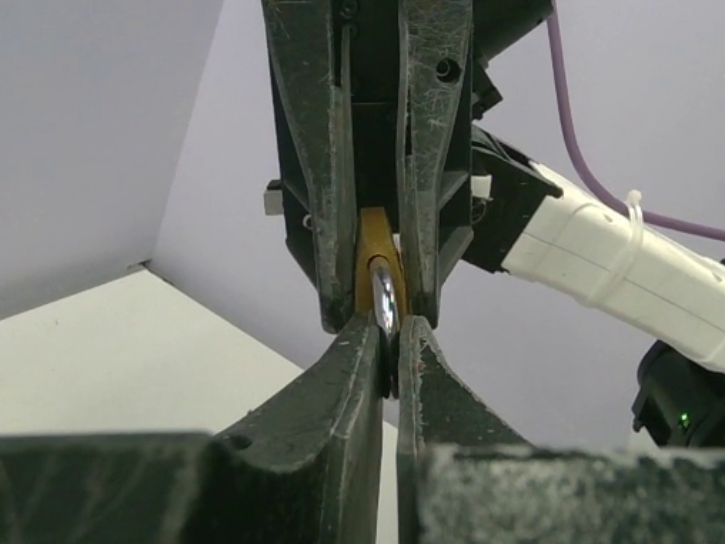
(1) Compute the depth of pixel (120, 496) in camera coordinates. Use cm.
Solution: 3.4
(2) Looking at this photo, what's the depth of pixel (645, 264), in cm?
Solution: 33.7
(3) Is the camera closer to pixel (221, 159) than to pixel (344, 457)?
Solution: nope
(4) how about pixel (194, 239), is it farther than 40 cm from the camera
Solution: yep
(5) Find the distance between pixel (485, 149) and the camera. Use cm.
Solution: 29.7
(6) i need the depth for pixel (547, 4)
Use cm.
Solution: 27.0
